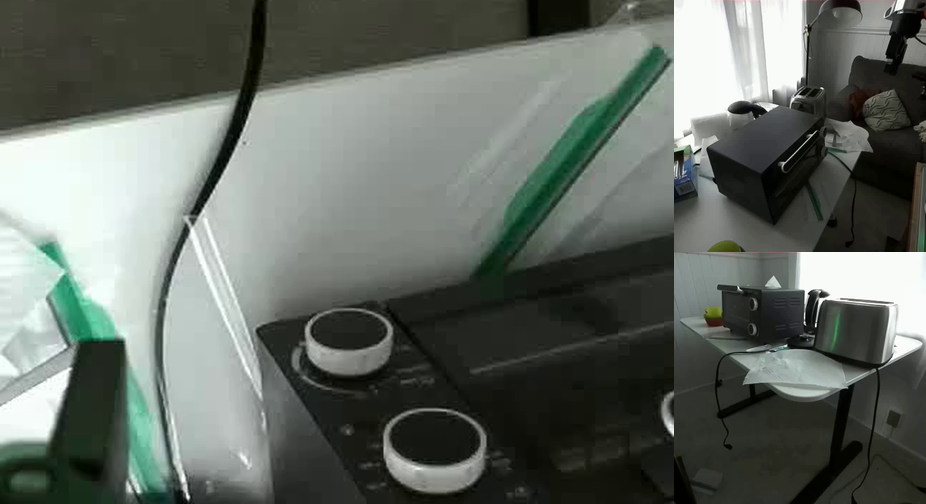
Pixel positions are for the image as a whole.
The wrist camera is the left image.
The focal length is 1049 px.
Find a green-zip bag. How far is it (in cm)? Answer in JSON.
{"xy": [571, 163], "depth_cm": 59.6}
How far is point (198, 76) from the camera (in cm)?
132.8
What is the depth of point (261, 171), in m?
0.54
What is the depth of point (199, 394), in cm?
57.6
